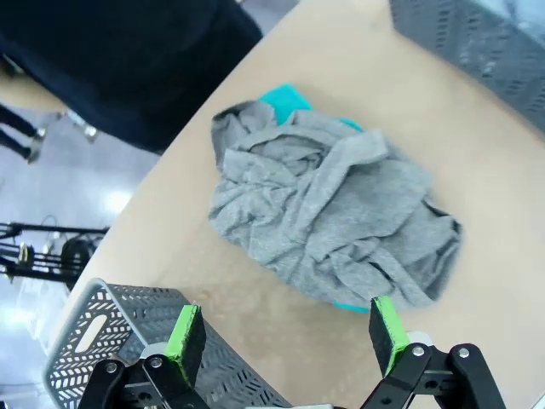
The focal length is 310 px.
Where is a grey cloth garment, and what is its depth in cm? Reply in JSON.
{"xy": [324, 204], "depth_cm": 25.0}
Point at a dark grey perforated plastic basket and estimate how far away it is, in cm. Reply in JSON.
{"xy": [140, 314], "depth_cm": 26.5}
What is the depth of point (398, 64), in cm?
33.3
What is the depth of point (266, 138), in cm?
30.5
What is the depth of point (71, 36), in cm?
29.3
